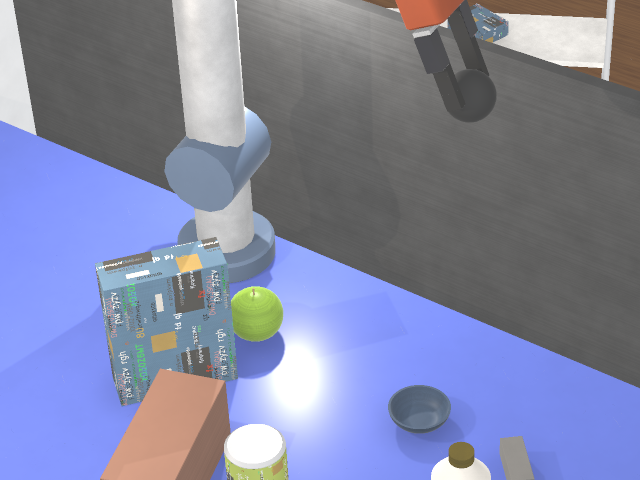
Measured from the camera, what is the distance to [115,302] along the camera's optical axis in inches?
83.44

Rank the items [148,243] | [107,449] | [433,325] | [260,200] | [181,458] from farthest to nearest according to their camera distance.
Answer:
[260,200]
[148,243]
[433,325]
[107,449]
[181,458]

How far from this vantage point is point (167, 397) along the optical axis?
2.095 m

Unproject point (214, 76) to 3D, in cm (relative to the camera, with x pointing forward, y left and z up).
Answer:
(222.8, 13.9, 21.5)

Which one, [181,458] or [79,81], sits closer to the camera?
[181,458]

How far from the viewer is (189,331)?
2.184 metres

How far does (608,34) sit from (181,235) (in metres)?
1.426

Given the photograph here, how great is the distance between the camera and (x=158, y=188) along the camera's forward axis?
2599 millimetres

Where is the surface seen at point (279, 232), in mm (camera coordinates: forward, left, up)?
(2790, 67, 12)

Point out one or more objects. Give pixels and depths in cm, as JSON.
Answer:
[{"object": "box", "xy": [167, 315], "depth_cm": 215.7}]

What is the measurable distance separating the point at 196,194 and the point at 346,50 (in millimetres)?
326

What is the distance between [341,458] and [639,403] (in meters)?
0.396

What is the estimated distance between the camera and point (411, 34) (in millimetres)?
2375

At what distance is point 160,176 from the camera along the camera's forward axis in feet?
9.514

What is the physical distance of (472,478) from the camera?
6.397 feet

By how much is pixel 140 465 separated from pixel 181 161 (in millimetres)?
483

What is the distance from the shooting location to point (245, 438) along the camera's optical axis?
79.53 inches

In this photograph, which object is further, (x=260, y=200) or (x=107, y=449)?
(x=260, y=200)
